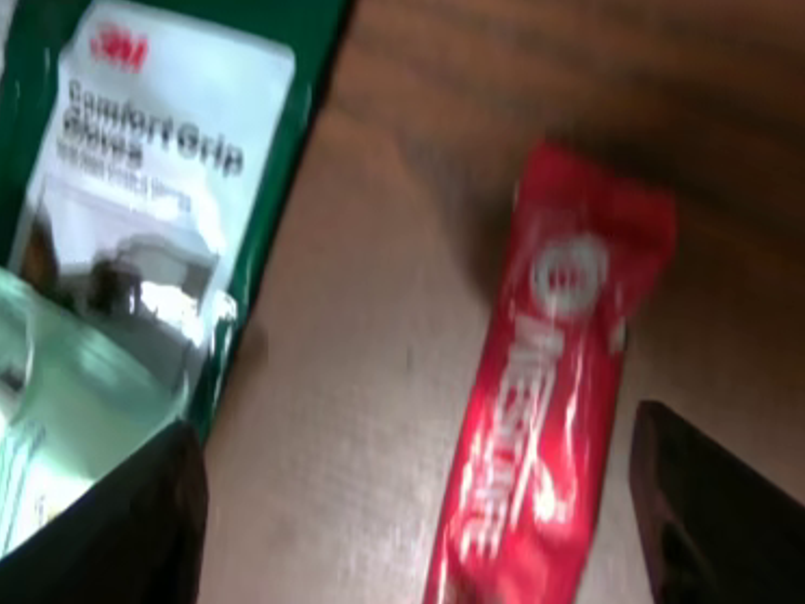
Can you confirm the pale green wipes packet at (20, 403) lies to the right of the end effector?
no

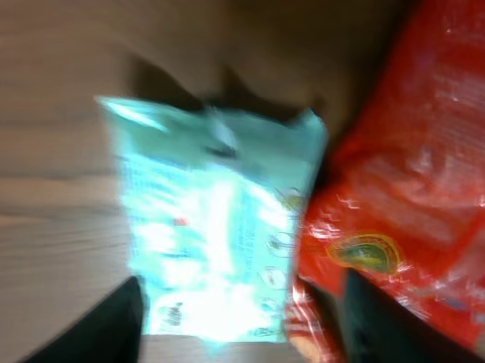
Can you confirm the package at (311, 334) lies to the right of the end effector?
yes

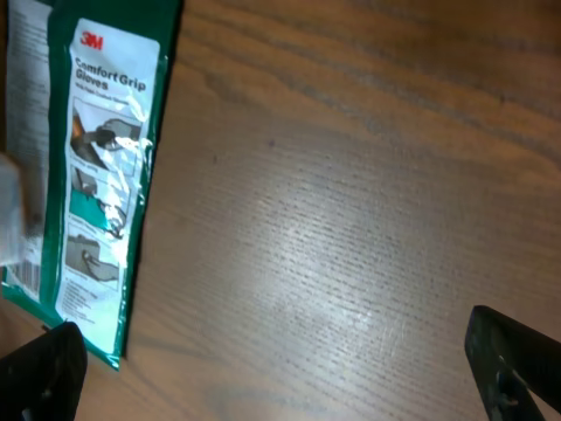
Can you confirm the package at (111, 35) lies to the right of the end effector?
no

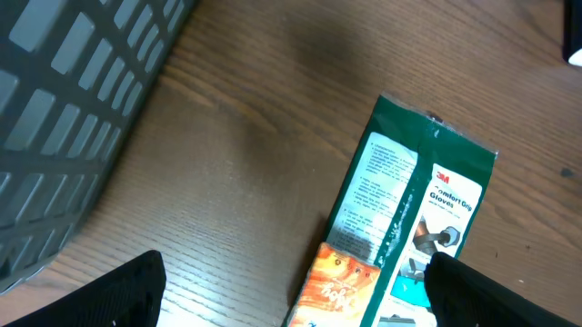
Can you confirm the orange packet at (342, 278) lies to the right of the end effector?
yes

